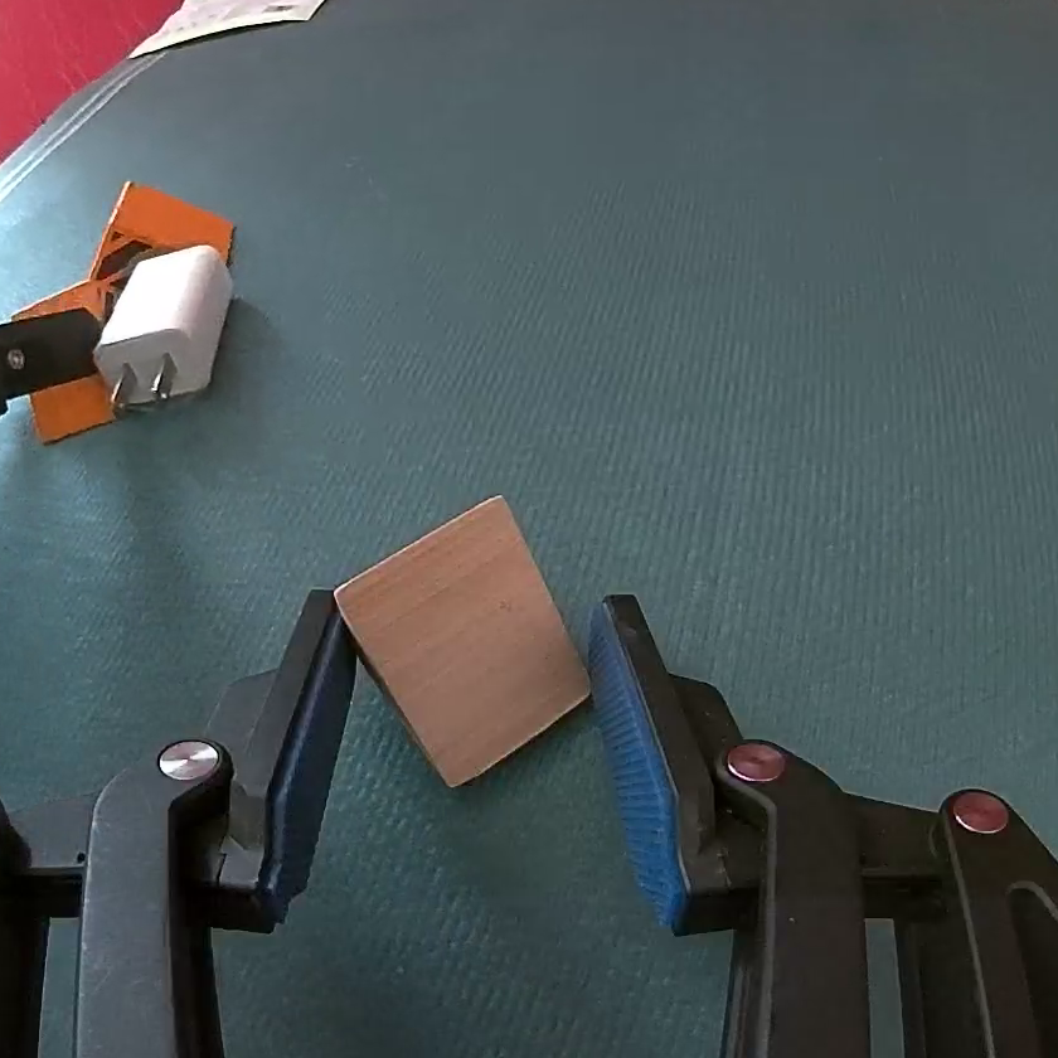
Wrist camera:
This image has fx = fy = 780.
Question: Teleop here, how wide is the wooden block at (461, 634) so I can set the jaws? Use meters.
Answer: 0.029 meters

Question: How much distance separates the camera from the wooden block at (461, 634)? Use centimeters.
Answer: 11.6 centimeters

